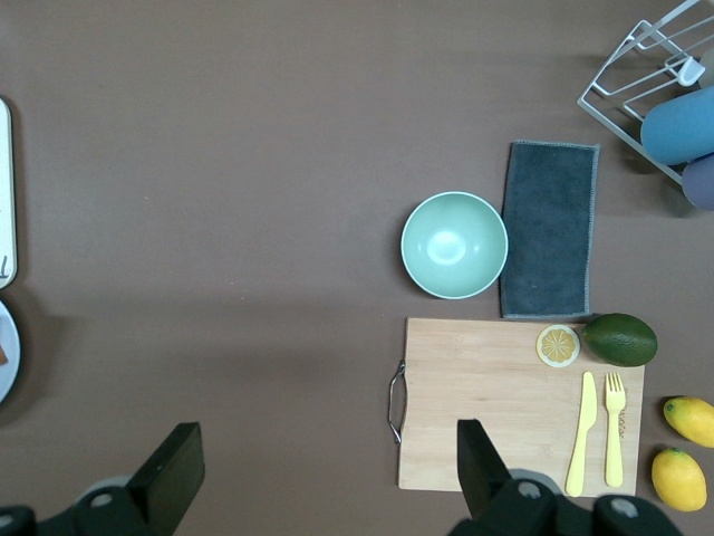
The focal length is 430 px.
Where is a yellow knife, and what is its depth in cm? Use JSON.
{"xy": [581, 433], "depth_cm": 58.6}
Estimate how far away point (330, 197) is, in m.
0.584
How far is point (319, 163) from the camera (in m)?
0.583
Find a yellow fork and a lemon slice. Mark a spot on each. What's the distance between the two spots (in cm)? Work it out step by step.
Yellow fork: at (611, 428), depth ≈ 58.6 cm
Lemon slice: at (558, 345), depth ≈ 58.0 cm
Offset in the image plane ≈ 13.8 cm
Depth offset = 58.6 − 58.0 = 0.6 cm
Distance = √(offset in the image plane² + depth offset²) = √(13.8² + 0.6²) = 13.8 cm
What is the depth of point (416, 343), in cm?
58.1
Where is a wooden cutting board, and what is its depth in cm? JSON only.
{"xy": [491, 391], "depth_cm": 58.4}
